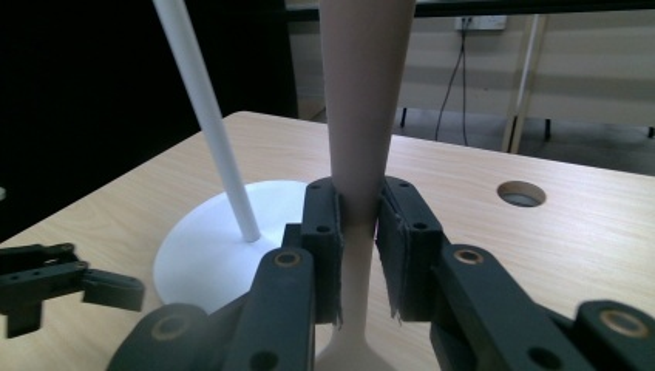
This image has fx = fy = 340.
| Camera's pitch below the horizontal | 35 degrees |
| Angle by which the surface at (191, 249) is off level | 1 degree |
